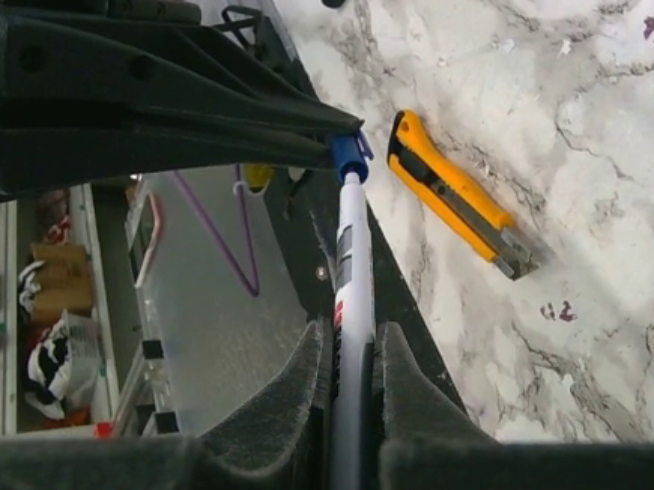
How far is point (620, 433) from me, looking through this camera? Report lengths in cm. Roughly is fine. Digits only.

25

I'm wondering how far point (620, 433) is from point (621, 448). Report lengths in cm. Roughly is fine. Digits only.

26

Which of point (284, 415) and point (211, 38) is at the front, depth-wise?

point (284, 415)

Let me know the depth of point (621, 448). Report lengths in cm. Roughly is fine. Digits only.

3

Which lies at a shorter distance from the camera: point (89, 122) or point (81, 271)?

point (89, 122)

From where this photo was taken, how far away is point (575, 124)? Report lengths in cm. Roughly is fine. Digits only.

28

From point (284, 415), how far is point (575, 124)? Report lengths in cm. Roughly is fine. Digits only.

25

